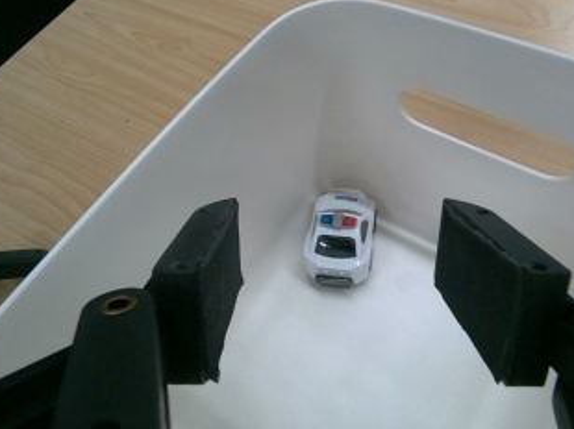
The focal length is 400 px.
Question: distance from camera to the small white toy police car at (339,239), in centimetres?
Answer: 23.0 cm or so.

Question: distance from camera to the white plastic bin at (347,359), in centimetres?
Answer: 23.5 cm or so.

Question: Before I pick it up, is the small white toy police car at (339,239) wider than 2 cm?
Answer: Yes.

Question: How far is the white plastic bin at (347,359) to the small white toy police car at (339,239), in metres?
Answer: The distance is about 0.071 m.

